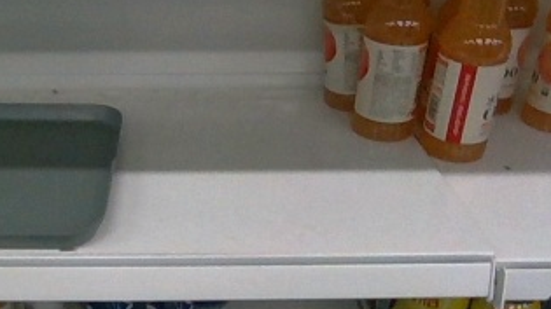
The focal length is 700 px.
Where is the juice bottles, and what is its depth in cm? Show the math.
Position in the image: (478, 44)
Edge pixels: (436, 46), (507, 62)
Apparent size = √((507 - 436)² + (62 - 46)²) = 73 px
Physical size ≈ 6.4 cm
Depth = focal length × physical size / apparent size = 700 × 6.4 / 73 = 61.4 cm
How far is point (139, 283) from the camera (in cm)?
54.3
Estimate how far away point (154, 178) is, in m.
0.653
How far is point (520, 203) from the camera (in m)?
0.628
